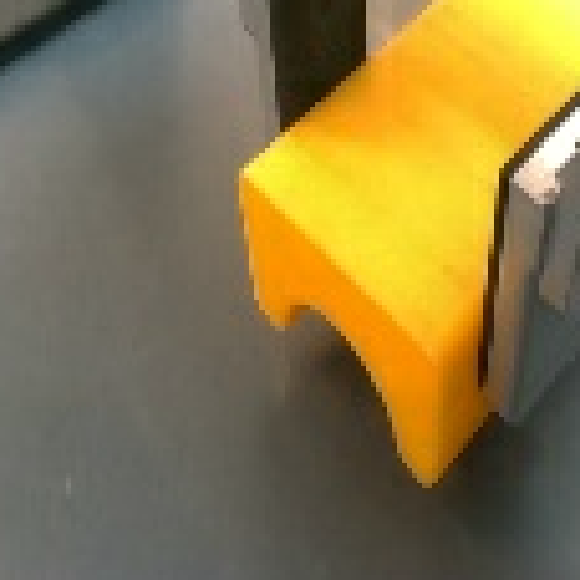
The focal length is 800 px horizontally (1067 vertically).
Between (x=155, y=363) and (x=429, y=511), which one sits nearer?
(x=429, y=511)

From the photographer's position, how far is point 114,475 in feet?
0.521

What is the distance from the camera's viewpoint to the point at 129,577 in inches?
5.77

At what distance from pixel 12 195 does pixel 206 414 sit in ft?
0.243

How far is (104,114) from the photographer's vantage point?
217 millimetres

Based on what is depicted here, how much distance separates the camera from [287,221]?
14.7cm

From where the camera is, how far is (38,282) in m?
0.188

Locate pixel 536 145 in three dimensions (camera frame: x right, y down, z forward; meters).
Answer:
(0.036, -0.016, 0.115)

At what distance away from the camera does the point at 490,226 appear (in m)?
0.140

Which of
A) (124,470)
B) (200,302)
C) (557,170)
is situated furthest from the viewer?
(200,302)

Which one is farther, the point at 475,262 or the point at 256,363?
the point at 256,363

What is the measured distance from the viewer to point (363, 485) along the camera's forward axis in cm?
15.0

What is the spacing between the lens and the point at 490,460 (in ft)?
0.490

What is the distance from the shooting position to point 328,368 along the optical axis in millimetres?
165

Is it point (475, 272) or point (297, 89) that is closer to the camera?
point (475, 272)

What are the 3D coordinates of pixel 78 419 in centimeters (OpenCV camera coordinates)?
(-4.3, 2.0, 16.7)

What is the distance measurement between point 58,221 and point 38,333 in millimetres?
26

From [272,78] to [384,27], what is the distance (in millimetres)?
76

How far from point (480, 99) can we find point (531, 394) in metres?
0.047

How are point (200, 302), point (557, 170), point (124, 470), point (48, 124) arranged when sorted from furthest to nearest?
point (48, 124)
point (200, 302)
point (124, 470)
point (557, 170)

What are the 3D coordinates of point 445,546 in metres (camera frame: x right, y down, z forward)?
(0.029, 0.035, 0.141)

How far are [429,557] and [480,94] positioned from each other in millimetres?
69

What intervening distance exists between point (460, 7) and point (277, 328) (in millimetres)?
65
